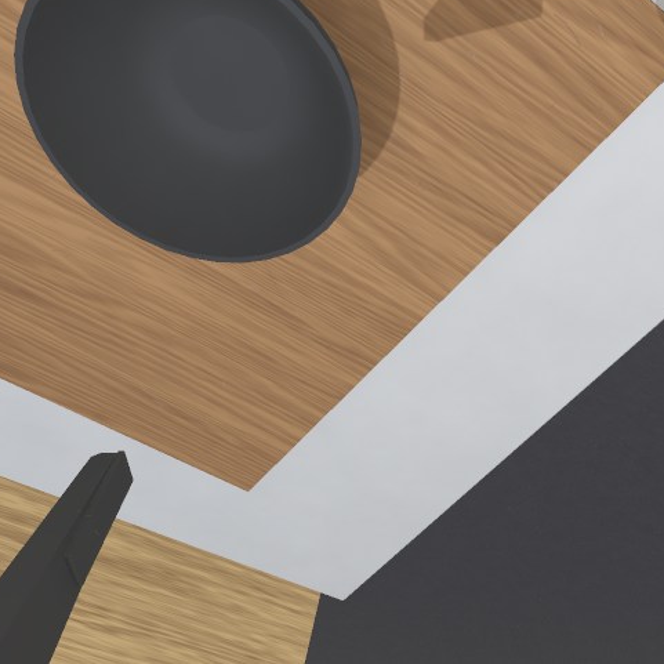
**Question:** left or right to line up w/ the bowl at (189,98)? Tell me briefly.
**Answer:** From what I can see, left.

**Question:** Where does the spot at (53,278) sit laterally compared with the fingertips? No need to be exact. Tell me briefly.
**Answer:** Should be 21 cm left.

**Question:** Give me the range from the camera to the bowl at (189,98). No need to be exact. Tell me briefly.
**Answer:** 31 cm, roughly.

